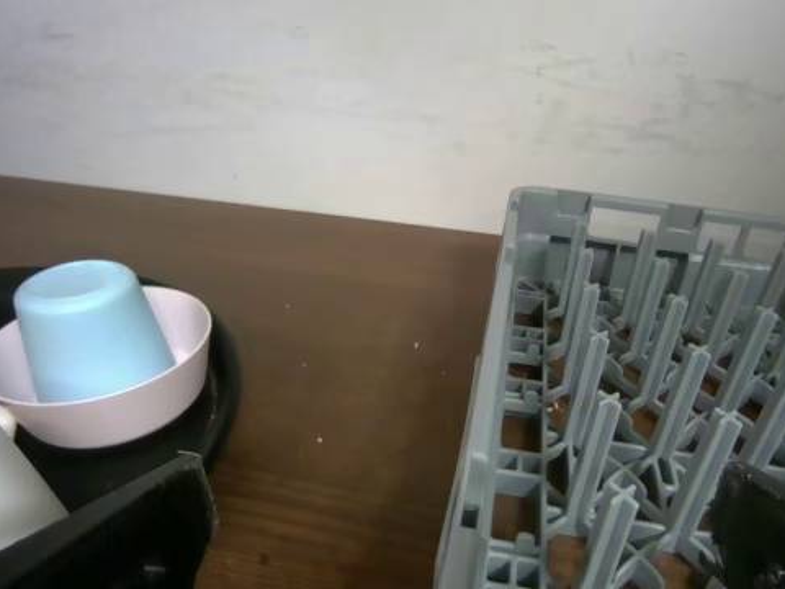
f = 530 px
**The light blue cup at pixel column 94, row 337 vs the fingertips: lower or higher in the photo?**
Higher.

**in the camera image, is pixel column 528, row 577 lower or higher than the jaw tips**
Lower.

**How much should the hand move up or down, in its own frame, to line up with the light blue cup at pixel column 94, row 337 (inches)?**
2.7 inches down.

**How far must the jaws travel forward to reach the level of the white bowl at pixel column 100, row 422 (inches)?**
Around 6.1 inches.

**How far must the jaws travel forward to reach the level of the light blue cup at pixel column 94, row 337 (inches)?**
Around 6.8 inches.

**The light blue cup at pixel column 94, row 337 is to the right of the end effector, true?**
Nope.

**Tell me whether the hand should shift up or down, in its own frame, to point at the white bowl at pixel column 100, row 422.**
Down.

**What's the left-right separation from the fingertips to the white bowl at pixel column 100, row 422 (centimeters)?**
19.4 centimeters to the left.

